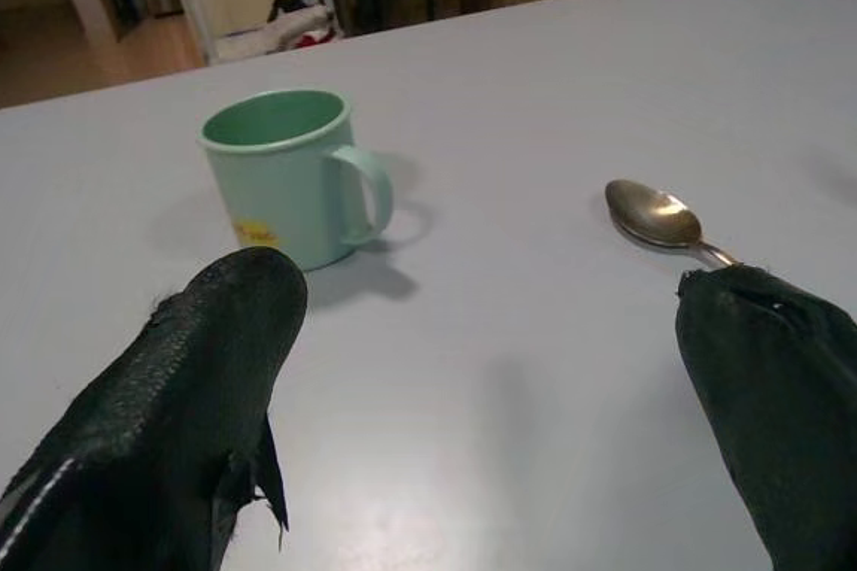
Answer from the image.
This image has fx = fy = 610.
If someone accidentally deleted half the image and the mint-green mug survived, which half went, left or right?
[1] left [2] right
2
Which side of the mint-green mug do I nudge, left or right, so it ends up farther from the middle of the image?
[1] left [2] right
2
